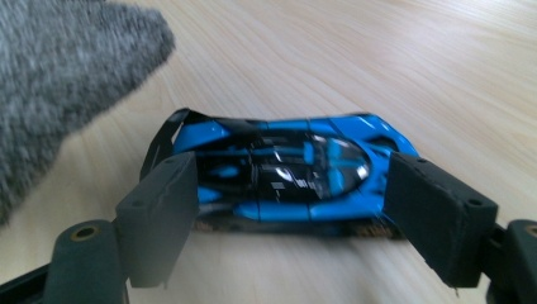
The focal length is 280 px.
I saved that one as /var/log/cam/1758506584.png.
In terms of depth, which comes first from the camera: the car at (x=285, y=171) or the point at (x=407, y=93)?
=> The car at (x=285, y=171)
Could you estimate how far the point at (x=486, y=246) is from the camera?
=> 6.6 cm
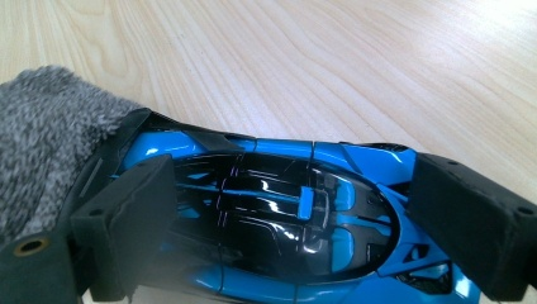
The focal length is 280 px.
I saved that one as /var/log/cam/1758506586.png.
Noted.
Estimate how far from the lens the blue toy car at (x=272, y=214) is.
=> 9.0 cm
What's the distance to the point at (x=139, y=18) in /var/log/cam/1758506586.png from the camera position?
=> 22.8 cm
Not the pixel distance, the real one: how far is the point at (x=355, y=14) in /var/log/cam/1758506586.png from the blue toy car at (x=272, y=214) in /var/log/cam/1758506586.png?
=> 16.9 cm
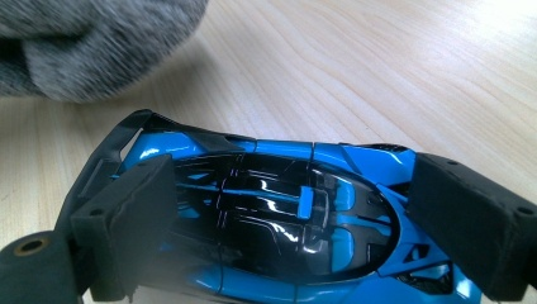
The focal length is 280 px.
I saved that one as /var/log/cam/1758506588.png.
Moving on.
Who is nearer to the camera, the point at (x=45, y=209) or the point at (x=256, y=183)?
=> The point at (x=256, y=183)
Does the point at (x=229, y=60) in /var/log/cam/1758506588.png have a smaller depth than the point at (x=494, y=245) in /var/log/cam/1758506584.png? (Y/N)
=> N
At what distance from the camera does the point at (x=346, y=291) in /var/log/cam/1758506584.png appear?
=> 13.1 cm
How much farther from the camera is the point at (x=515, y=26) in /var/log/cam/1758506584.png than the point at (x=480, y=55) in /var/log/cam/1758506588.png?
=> 5.2 cm
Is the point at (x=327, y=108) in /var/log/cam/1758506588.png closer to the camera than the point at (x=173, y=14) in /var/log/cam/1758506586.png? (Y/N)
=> Y
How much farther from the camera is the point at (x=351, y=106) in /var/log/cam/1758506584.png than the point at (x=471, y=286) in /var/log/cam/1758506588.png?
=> 11.8 cm
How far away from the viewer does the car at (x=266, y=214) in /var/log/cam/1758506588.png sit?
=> 9.2 cm
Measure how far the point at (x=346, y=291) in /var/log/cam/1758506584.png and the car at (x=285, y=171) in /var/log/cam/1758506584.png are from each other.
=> 6.4 cm
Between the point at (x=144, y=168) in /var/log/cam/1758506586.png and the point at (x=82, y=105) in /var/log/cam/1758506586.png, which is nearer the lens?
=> The point at (x=144, y=168) in /var/log/cam/1758506586.png
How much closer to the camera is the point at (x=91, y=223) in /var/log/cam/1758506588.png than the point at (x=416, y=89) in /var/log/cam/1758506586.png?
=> 9.8 cm
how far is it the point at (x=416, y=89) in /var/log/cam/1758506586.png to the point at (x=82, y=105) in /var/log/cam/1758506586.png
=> 16.3 cm
